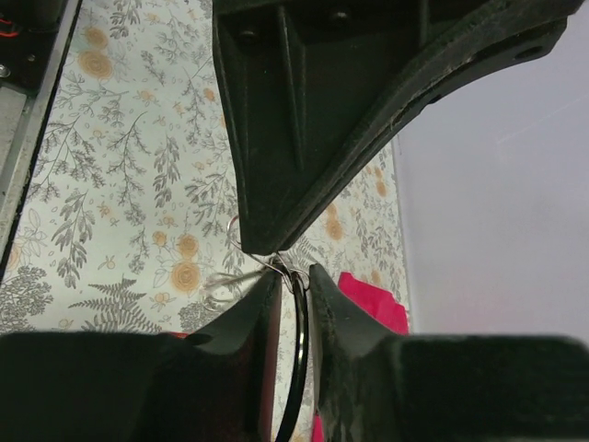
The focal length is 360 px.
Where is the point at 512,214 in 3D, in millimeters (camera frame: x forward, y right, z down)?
(701, 421, -22)

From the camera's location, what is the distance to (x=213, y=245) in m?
0.497

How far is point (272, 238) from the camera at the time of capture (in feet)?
0.414

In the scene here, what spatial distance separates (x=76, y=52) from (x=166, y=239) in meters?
0.253

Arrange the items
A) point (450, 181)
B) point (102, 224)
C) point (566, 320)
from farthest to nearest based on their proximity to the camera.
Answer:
point (450, 181), point (566, 320), point (102, 224)

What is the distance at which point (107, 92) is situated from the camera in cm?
45.1

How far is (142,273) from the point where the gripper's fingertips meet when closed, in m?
0.328

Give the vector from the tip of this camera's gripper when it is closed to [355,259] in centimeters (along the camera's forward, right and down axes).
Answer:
(55.2, 11.3, 4.8)

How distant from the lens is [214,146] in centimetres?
54.2

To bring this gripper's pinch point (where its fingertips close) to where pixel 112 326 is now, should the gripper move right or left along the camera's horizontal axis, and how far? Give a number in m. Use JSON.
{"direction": "left", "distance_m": 0.198}

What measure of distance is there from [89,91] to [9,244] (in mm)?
205

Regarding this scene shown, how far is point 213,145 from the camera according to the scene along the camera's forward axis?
54.3cm

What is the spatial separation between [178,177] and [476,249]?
0.598m

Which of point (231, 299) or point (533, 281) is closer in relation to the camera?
point (231, 299)

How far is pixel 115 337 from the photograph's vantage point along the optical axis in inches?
1.37

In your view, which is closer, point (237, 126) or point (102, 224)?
point (237, 126)

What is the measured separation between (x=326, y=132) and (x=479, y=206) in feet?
2.429

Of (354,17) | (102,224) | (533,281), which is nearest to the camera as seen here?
(354,17)

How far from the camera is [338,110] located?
112 millimetres

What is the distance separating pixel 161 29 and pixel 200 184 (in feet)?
0.808

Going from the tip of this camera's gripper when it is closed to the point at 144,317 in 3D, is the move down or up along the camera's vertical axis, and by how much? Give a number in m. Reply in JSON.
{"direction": "down", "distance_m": 0.086}

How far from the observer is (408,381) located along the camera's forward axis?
32 mm

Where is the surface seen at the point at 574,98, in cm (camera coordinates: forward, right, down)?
(66.5, 51.8, -23.6)

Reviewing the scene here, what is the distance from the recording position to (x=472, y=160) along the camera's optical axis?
78.8 centimetres

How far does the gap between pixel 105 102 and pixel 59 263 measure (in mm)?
208

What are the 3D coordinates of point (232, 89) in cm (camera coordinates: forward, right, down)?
(11.9, -2.2, -4.5)
